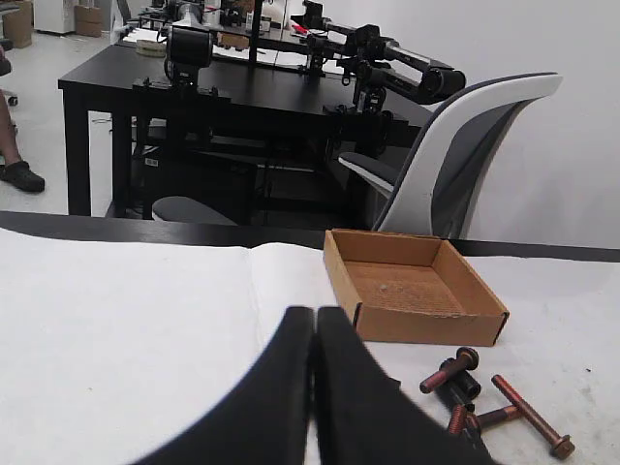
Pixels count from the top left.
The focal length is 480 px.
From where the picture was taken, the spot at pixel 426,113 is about 64.0 inches away.
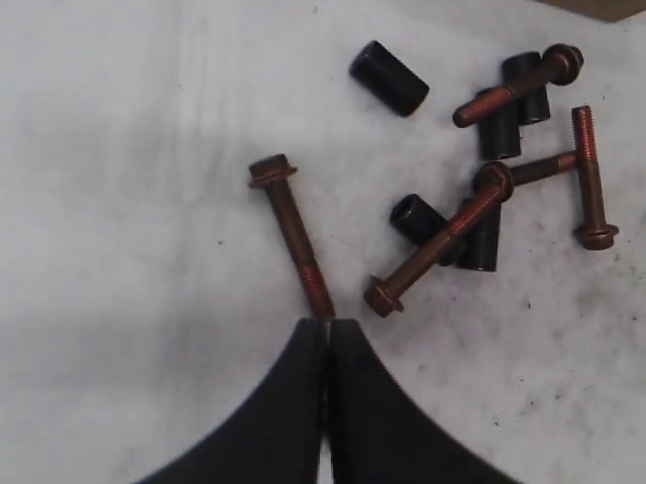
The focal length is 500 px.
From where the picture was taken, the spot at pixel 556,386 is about 10.2 inches away.
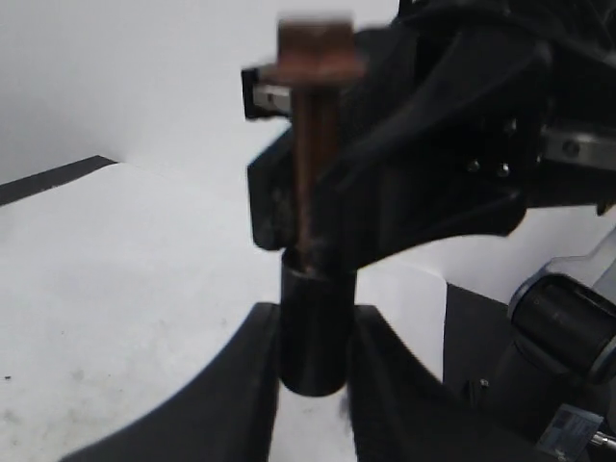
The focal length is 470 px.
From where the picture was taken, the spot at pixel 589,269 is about 17.1 inches away.
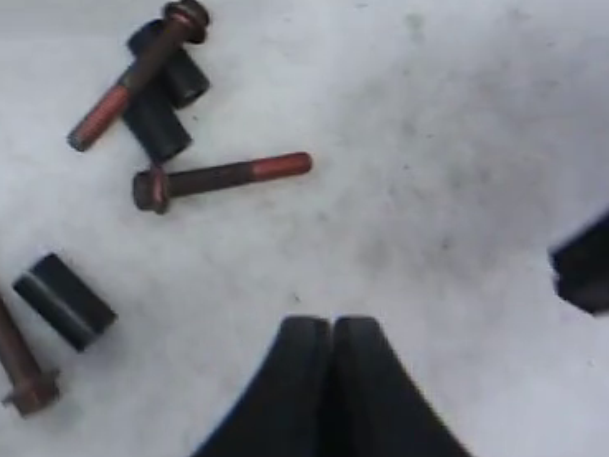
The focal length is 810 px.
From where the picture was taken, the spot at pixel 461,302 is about 13.9 inches away.
